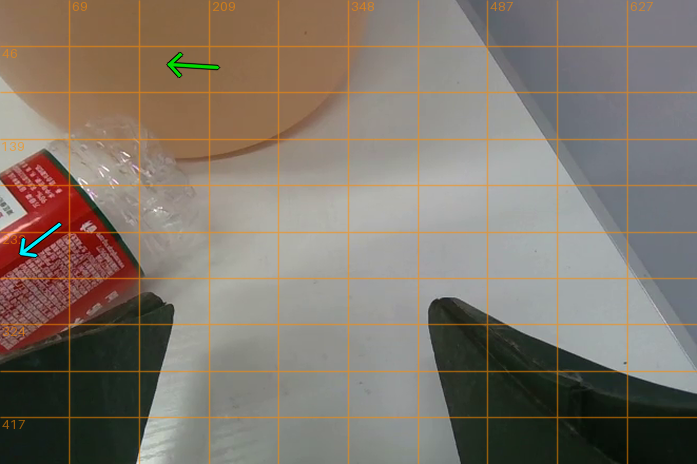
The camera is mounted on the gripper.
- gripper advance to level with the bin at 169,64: 86 mm
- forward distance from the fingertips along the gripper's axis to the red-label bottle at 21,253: 12 mm
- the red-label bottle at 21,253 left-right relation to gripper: left
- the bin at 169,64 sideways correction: 51 mm to the left
